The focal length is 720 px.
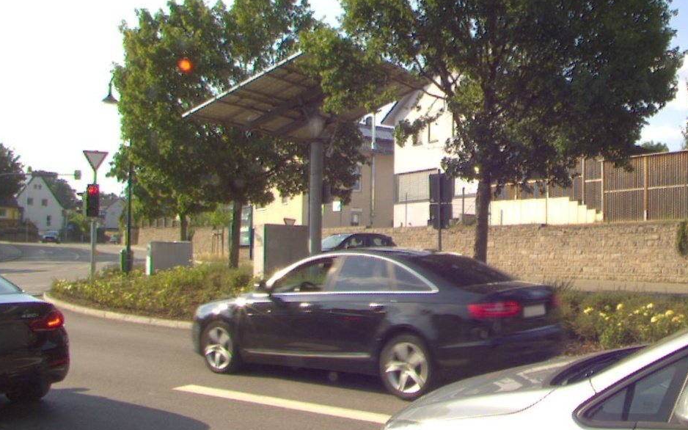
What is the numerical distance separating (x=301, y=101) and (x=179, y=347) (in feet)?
21.9

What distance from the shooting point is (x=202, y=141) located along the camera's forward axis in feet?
61.4

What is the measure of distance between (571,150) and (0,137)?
6072 cm

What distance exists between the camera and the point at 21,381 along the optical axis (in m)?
6.75

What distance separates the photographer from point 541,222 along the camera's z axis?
3162 cm

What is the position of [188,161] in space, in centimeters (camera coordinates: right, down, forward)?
(-385, -131, 1947)

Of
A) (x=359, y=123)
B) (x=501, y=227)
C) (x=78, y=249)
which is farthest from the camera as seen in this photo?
(x=78, y=249)

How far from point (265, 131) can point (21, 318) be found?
37.5 ft

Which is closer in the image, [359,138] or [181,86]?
[181,86]

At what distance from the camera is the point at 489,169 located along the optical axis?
11763mm

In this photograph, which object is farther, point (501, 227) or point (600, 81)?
point (501, 227)

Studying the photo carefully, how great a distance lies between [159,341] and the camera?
39.2ft

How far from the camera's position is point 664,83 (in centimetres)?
985

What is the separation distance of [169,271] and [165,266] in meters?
2.75

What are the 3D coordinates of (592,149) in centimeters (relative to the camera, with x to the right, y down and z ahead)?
(396, -103, 1107)

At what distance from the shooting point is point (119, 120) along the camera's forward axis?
19300 millimetres

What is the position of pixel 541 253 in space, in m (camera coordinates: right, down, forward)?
(7.95, 1.49, 28.15)

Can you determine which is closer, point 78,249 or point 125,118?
point 125,118

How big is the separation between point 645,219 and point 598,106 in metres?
18.6

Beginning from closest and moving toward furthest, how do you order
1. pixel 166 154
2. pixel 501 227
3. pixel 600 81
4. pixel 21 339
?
pixel 21 339 < pixel 600 81 < pixel 166 154 < pixel 501 227

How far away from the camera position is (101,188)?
27.5 metres

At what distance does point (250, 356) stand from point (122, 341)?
434 cm

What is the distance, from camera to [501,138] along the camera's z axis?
1094 cm
